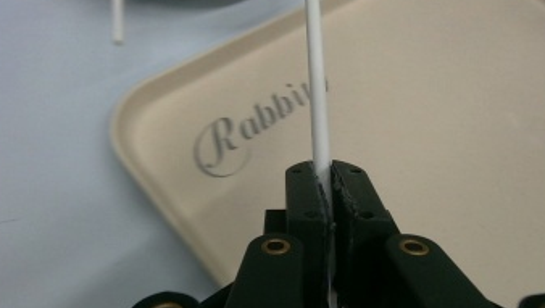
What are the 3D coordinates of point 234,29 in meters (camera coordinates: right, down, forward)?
(-0.025, -0.083, 0.239)

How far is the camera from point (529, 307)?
0.05 meters

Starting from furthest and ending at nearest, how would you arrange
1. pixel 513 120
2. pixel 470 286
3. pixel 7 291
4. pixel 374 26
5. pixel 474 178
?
1. pixel 374 26
2. pixel 513 120
3. pixel 474 178
4. pixel 7 291
5. pixel 470 286

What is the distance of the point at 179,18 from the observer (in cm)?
23.7

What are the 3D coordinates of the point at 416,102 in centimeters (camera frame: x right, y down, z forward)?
(9.5, -3.4, 22.6)

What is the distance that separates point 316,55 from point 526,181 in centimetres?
17.3

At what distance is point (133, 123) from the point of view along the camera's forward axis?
0.19 m

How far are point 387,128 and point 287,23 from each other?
0.317 feet

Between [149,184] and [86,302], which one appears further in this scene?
[149,184]

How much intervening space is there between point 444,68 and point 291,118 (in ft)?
0.41

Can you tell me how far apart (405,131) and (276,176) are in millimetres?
89

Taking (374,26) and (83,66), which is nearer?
(83,66)

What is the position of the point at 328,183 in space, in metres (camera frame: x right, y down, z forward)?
(0.016, 0.008, 0.100)

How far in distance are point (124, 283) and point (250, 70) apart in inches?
5.40

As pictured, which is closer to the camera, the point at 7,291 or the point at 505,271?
the point at 7,291

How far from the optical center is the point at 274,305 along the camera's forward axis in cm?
5.4

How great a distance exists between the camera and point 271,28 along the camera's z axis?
229mm

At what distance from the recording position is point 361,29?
0.26 metres

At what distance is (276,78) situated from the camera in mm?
219

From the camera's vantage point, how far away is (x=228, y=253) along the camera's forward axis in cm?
16.1

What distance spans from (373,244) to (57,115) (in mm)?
180

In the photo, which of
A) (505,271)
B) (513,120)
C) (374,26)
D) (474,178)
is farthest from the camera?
(374,26)

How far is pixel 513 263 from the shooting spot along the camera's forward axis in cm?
17.8
